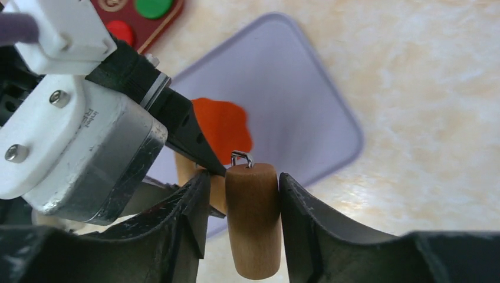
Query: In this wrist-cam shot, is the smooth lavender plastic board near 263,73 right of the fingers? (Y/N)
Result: Y
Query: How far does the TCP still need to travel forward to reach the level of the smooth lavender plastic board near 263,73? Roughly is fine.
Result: That'd be 0.21 m.
